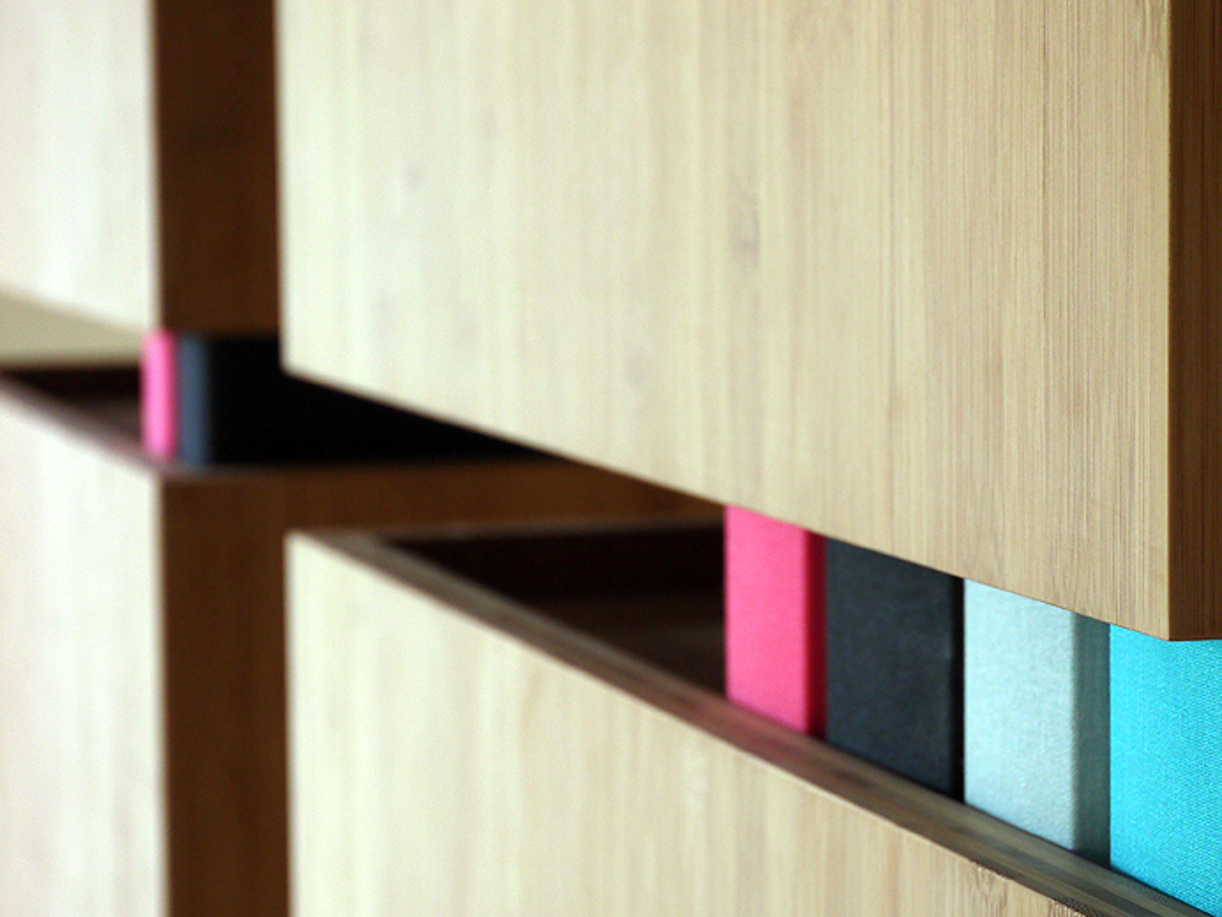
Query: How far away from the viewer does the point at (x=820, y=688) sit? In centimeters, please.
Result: 120.6 centimetres
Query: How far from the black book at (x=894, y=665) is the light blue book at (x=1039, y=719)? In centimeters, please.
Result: 9.7 centimetres
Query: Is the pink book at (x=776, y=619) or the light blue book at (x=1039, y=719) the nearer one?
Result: The light blue book
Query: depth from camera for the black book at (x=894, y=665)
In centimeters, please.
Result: 114.0 centimetres
